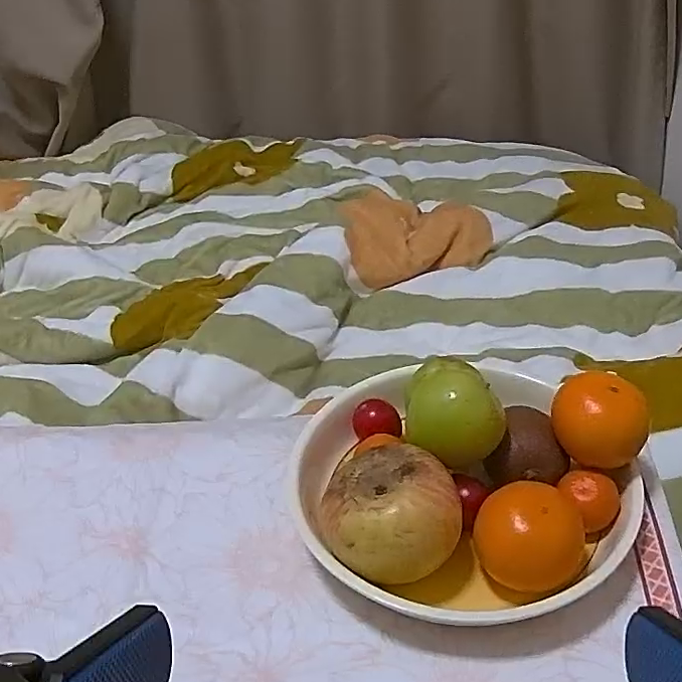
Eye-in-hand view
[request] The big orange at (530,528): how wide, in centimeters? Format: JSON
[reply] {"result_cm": 5.7}
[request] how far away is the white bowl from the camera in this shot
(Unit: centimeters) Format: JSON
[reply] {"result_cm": 45.6}
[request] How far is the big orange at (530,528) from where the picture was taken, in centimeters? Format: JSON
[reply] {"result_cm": 37.0}
